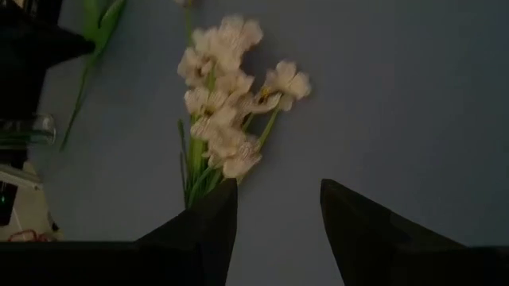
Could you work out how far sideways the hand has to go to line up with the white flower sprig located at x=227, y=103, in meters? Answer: 0.031 to the left
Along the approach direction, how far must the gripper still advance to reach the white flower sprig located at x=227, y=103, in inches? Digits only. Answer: 3.0
